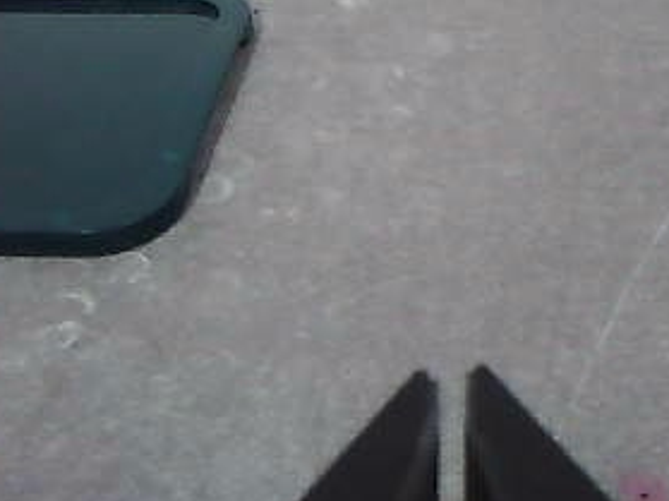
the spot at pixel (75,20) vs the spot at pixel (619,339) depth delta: 15.3 cm
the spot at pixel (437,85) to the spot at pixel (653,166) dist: 8.8 cm
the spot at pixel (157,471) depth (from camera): 26.6 cm
